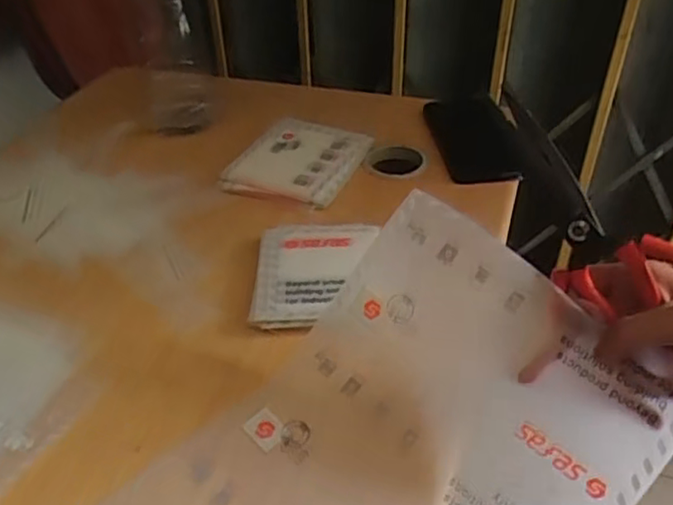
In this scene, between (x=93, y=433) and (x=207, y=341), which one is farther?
(x=207, y=341)

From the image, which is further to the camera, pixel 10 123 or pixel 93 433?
pixel 10 123

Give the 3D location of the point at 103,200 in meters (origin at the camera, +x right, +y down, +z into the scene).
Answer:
(-0.225, -0.050, 0.584)

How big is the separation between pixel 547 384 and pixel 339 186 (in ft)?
0.970

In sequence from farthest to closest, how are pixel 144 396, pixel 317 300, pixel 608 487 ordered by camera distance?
1. pixel 317 300
2. pixel 144 396
3. pixel 608 487

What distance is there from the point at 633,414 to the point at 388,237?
0.182 meters

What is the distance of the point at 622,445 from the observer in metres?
0.359

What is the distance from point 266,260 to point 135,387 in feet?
0.475

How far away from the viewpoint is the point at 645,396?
360 millimetres

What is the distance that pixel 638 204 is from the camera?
1073 mm

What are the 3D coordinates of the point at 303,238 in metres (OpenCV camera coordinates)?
(-0.029, -0.012, 0.532)

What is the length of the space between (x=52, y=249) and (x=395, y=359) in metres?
0.333

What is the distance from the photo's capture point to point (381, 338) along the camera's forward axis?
1.372ft

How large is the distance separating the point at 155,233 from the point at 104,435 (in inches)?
8.23

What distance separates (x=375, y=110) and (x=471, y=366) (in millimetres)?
441

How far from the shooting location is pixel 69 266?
52.7cm

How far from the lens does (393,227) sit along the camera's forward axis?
17.07 inches

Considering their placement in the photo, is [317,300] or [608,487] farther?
[317,300]

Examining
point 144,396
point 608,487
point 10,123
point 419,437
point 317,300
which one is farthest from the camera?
point 10,123

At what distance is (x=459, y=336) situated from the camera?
0.401 metres

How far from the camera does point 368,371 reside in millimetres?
414

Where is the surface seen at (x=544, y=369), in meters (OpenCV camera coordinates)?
(0.125, 0.071, 0.382)

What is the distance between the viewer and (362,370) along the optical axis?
41.6cm
